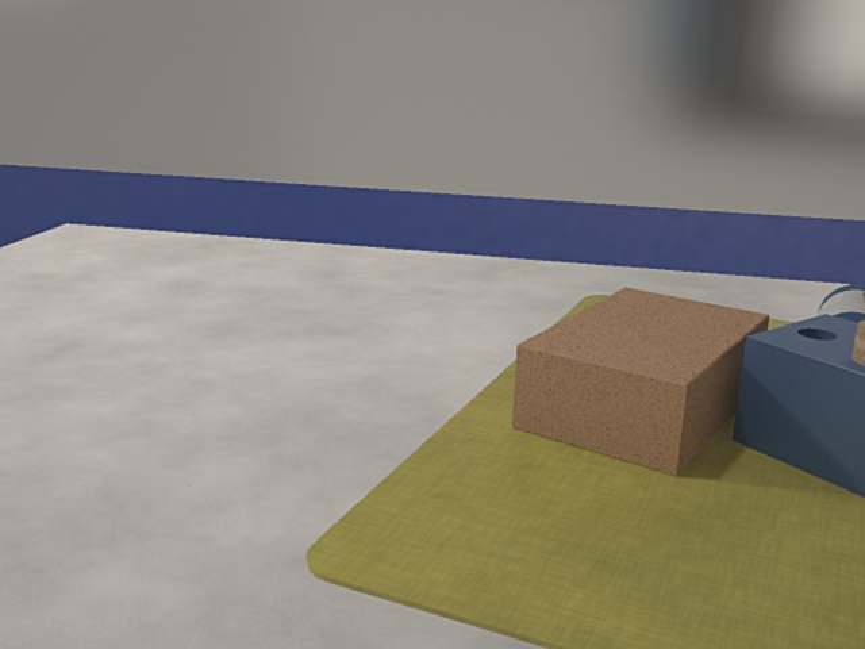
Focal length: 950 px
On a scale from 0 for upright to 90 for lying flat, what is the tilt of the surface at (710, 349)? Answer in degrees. 90
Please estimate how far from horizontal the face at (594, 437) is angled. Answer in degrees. 90
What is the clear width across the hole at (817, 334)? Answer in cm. 1.8
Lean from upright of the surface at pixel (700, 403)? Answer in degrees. 0
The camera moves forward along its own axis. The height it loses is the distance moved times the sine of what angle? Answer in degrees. 18
